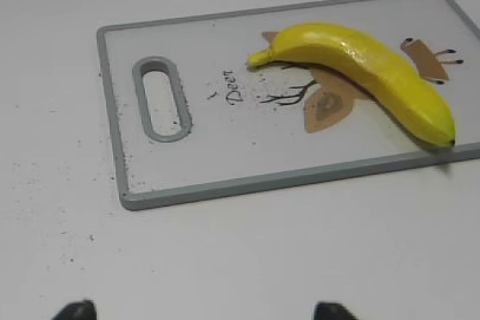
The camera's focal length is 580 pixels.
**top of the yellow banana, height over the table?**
1.5 in

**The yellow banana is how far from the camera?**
18.6 in

